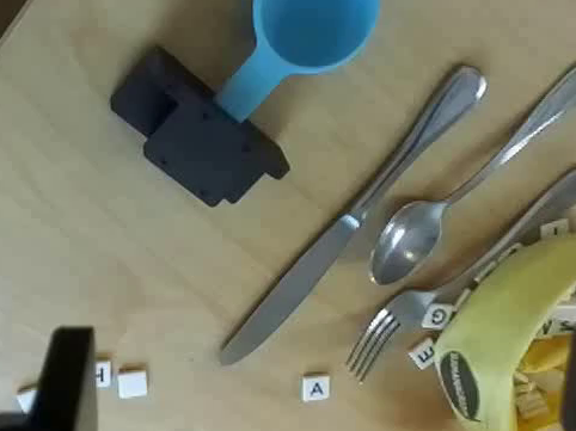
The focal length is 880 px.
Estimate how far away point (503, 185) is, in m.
0.588
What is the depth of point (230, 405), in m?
0.620
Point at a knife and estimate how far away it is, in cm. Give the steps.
Location: (459, 93)
Endpoints: (221, 362), (478, 71)
Apparent size = √((478 - 221)² + (362 - 71)²) = 388 px
Real size ≈ 25.2 cm
Depth = focal length × real size / apparent size = 880 × 25.2 / 388 = 57.2 cm
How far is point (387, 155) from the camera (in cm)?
56.7
